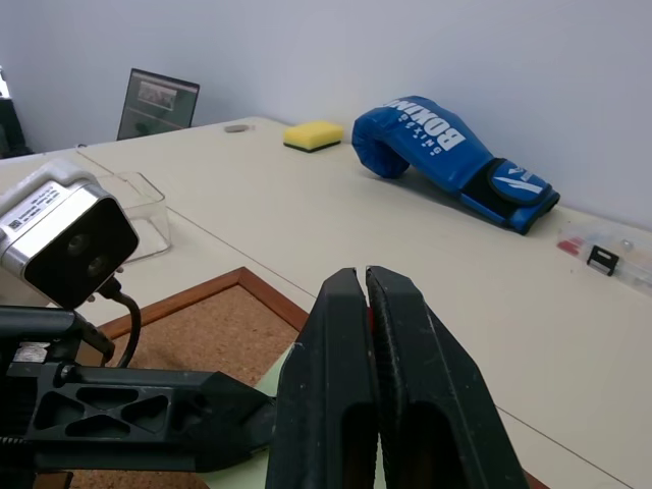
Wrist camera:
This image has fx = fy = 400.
When point x=116, y=411 and point x=141, y=94 are compared by distance to the camera, the closer is point x=116, y=411.
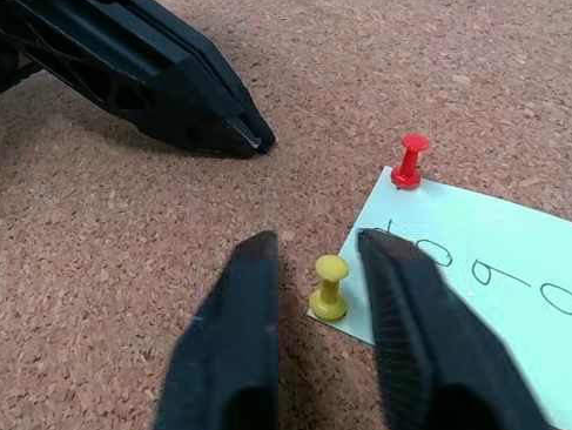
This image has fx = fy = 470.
When point x=531, y=116 and point x=184, y=49 are compared by distance to the camera, the closer is point x=184, y=49.
